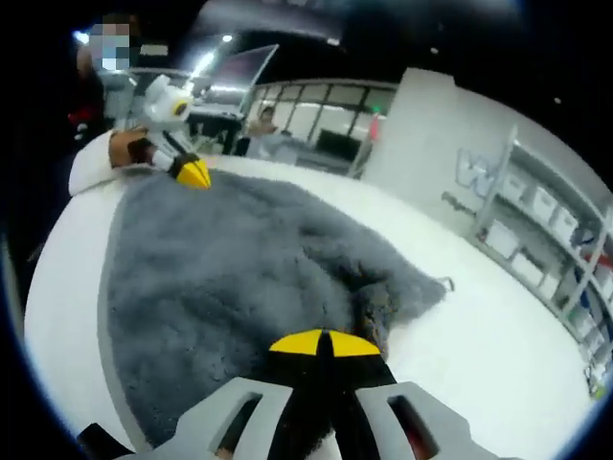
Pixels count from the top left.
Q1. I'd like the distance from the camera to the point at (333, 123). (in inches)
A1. The camera is 146.6 inches from the point at (333, 123).

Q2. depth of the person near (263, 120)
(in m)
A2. 2.645 meters, roughly.

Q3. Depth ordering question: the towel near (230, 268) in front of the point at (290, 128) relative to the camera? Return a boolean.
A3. true

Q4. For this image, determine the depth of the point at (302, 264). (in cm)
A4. Looks like 15.5 centimeters.

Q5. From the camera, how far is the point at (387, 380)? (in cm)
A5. Roughly 6.4 centimeters from the viewpoint.

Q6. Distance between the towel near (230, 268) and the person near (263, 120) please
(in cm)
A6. ~320.6 centimeters

